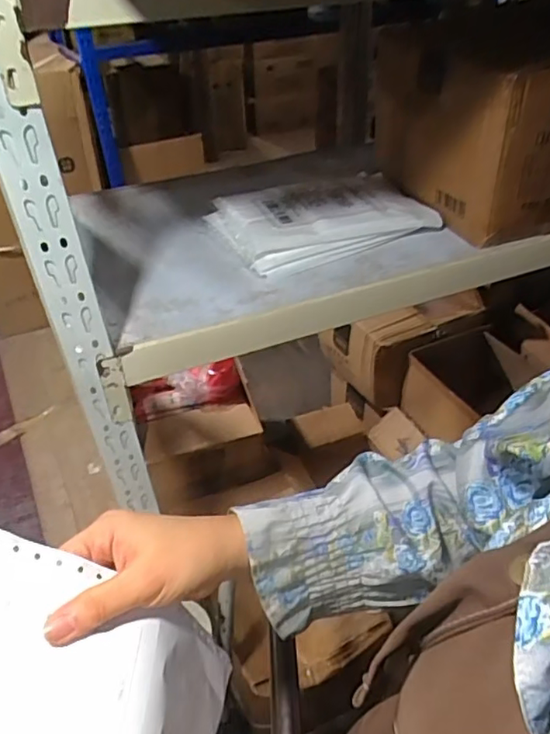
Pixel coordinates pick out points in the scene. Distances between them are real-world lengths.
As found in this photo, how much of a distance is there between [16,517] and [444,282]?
1.68 metres

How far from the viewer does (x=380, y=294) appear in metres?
0.77

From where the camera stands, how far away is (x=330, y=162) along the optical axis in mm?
1108

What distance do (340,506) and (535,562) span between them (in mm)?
216

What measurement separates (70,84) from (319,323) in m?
2.24

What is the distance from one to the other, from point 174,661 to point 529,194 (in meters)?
0.73

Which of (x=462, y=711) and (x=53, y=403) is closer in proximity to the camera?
(x=462, y=711)

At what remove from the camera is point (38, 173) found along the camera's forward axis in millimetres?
538

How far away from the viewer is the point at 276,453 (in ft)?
5.07

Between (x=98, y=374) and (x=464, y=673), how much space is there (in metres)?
0.53

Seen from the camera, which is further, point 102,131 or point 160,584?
point 102,131

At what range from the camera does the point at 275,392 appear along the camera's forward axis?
7.111 ft

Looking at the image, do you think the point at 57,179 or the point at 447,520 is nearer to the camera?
the point at 447,520

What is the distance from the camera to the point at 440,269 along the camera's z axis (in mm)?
791

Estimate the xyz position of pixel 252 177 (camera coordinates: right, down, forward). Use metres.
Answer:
(-0.041, -0.345, 1.080)

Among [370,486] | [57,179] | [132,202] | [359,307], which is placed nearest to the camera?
[370,486]

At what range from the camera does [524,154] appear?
761 millimetres

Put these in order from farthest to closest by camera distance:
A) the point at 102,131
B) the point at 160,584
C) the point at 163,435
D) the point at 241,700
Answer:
1. the point at 102,131
2. the point at 163,435
3. the point at 241,700
4. the point at 160,584

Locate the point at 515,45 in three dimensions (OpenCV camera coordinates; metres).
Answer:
(0.362, -0.483, 0.892)

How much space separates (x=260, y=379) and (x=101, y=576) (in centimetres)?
175.1

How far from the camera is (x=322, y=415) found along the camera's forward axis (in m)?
1.71

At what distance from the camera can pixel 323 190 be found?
3.069ft

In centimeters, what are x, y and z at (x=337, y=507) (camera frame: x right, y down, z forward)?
(4.3, 9.6, 39.5)
